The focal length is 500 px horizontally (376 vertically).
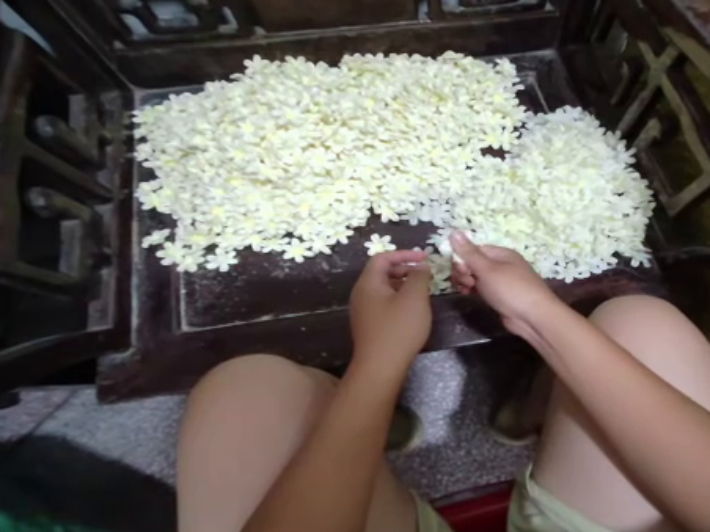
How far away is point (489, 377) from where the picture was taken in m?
0.79

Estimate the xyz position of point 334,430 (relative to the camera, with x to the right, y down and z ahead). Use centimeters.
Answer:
(-1.0, 12.7, 30.0)

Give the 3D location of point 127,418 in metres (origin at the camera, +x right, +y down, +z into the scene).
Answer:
(-0.350, 0.322, 0.892)

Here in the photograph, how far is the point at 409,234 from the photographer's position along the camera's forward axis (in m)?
0.55

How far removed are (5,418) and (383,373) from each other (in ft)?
2.85

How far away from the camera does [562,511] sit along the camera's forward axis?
0.34 meters

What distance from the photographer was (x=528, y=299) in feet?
1.09

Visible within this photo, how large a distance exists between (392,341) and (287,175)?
0.29m

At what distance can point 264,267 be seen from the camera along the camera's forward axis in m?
0.56

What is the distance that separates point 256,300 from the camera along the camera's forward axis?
0.56 metres

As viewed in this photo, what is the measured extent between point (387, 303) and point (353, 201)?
24.3 centimetres

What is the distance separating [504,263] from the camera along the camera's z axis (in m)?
0.36

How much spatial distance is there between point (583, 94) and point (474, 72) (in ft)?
0.46

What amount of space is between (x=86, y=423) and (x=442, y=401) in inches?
22.05

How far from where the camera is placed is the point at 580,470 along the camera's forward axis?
34.4 cm

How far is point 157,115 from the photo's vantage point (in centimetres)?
64.1

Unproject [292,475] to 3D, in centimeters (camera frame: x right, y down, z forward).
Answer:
(-3.3, 15.7, 29.6)

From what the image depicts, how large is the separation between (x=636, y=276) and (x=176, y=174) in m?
0.53
